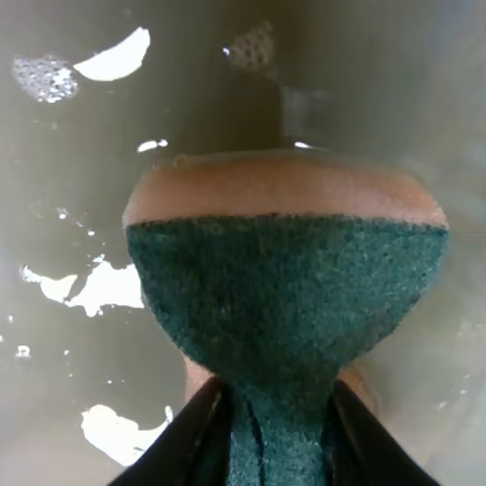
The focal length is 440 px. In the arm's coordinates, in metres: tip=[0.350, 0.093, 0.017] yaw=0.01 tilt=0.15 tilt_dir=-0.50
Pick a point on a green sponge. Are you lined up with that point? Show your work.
Green sponge: at (280, 292)
Where the gripper would land: (273, 402)
Gap right in the image: about 0.000 m
Gap up in the image: about 0.034 m
Image right, in the arm's axes = (cos(yaw), sin(yaw)) = (cos(0.01), sin(0.01)) = (1.000, 0.010)
Image up, in the arm's axes = (-sin(yaw), cos(yaw)) = (-0.010, 1.000)
Move = gap right * image right + gap up * image up = 0.000 * (1.000, 0.010) + 0.034 * (-0.010, 1.000) = (0.000, 0.034) m
Goal = tip + move = (0.350, 0.093) + (0.000, 0.034) = (0.350, 0.127) m
Distance to move = sqrt(0.000^2 + 0.034^2) = 0.034 m
Lined up (within 0.02 m)? 0.034 >= 0.02, so no
